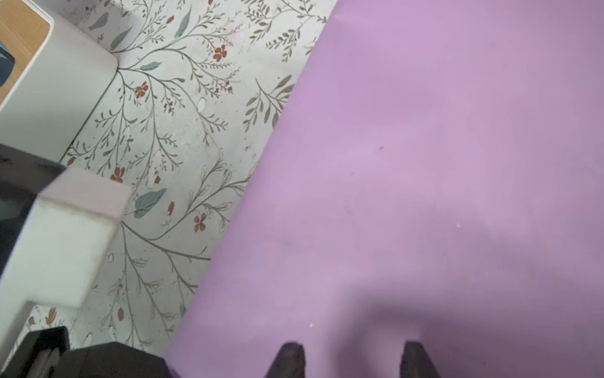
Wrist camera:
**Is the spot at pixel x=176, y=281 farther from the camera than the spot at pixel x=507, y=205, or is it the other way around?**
the spot at pixel x=176, y=281

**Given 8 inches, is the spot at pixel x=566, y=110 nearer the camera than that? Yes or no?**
yes

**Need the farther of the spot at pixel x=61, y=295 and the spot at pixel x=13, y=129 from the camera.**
the spot at pixel x=13, y=129

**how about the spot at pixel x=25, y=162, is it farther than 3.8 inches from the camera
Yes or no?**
yes

